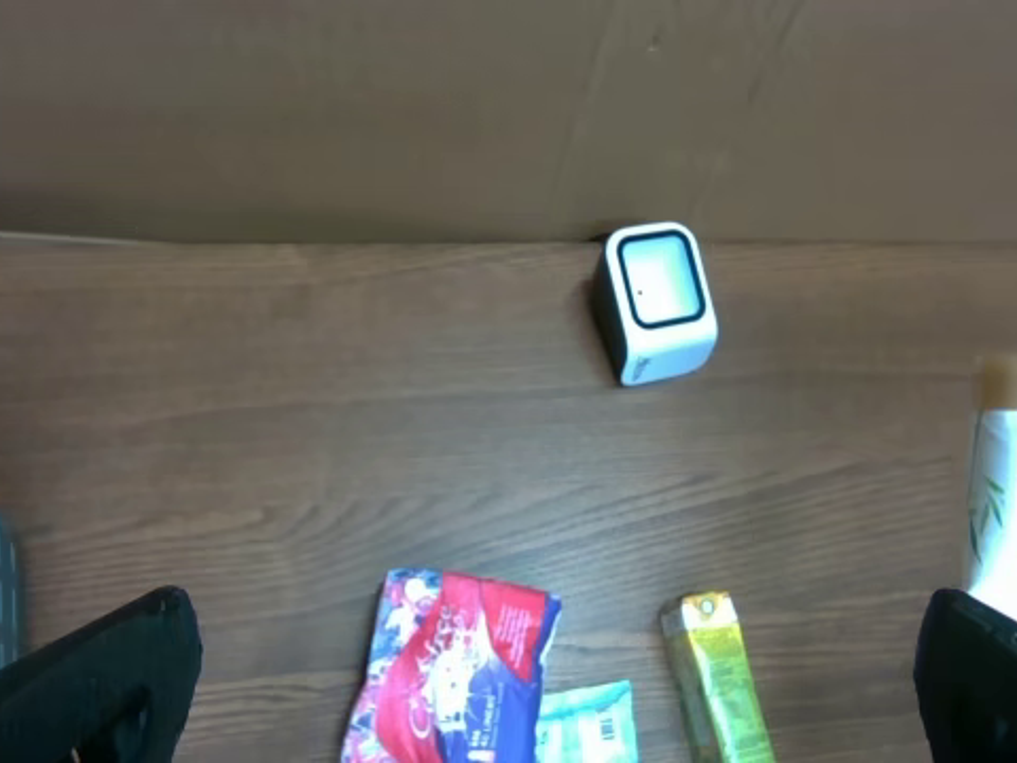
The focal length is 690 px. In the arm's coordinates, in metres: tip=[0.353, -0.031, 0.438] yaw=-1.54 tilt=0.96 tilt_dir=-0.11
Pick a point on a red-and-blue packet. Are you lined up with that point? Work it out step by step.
Red-and-blue packet: at (448, 702)
Going straight down, the gripper lands at: (425, 723)
Offset right in the picture ~ 0.013 m
Offset up in the picture ~ 0.012 m
Picture right, in the arm's axes = (cos(yaw), sin(yaw)) = (cos(-1.54), sin(-1.54)) = (0.031, -1.000)
Picture up, in the arm's axes = (-sin(yaw), cos(yaw)) = (1.000, 0.031)
Move = offset right * picture right + offset up * picture up = 0.013 * (0.031, -1.000) + 0.012 * (1.000, 0.031) = (0.012, -0.013) m
New position = tip + move = (0.353, -0.031) + (0.012, -0.013) = (0.365, -0.044) m
Length of the move = sqrt(0.012**2 + (-0.013)**2) = 0.018 m
Lined up (within 0.02 m)? 0.018 < 0.02, so yes
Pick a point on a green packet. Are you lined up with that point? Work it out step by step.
Green packet: at (717, 685)
Going straight down, the gripper lands at: (425, 723)
Offset right in the picture ~ 0.200 m
Offset up in the picture ~ 0.027 m
Picture right, in the arm's axes = (cos(yaw), sin(yaw)) = (cos(-1.54), sin(-1.54)) = (0.031, -1.000)
Picture up, in the arm's axes = (-sin(yaw), cos(yaw)) = (1.000, 0.031)
Move = offset right * picture right + offset up * picture up = 0.200 * (0.031, -1.000) + 0.027 * (1.000, 0.031) = (0.033, -0.199) m
New position = tip + move = (0.353, -0.031) + (0.033, -0.199) = (0.386, -0.230) m
Length of the move = sqrt(0.033**2 + (-0.199)**2) = 0.202 m
Lined up (within 0.02 m)? 0.202 >= 0.02, so no
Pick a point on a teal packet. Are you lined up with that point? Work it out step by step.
Teal packet: at (583, 728)
Going straight down, the gripper lands at: (425, 723)
Offset right in the picture ~ 0.112 m
Offset up in the picture ~ 0.000 m
Picture right, in the arm's axes = (cos(yaw), sin(yaw)) = (cos(-1.54), sin(-1.54)) = (0.031, -1.000)
Picture up, in the arm's axes = (-sin(yaw), cos(yaw)) = (1.000, 0.031)
Move = offset right * picture right + offset up * picture up = 0.112 * (0.031, -1.000) + 0.000 * (1.000, 0.031) = (0.003, -0.112) m
New position = tip + move = (0.353, -0.031) + (0.003, -0.112) = (0.356, -0.143) m
Length of the move = sqrt(0.003**2 + (-0.112)**2) = 0.112 m
Lined up (within 0.02 m)? 0.112 >= 0.02, so no
